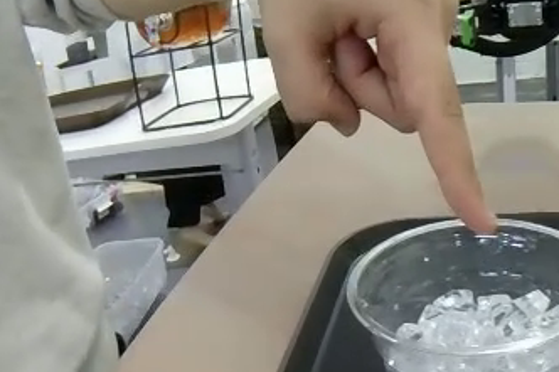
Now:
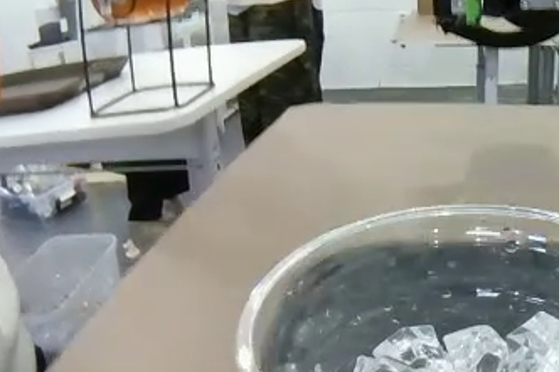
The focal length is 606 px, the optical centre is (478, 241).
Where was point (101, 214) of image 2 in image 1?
[139, 223]
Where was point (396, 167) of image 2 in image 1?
[418, 162]
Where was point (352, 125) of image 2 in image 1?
[379, 128]
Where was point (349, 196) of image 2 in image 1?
[379, 187]
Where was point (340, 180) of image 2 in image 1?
[372, 175]
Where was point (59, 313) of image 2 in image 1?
[112, 312]
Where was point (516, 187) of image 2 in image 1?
[517, 173]
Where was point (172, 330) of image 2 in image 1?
[246, 294]
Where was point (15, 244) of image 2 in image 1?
hidden
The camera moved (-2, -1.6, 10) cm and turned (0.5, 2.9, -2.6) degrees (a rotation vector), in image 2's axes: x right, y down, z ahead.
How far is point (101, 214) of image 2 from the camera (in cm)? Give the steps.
Same point in image 1: (139, 223)
Lens distortion: too large to triangulate
Estimated depth ≈ 234.9 cm
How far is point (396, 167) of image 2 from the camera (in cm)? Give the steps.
Same point in image 1: (418, 162)
Lens distortion: small
Corrected for the turn = (418, 162) rotated by (-0.5, -2.9, 2.6) degrees = (390, 164)
Disparity in x = 390 - 396 = -6 px, too small to triangulate
Estimated depth ≈ 53.3 cm
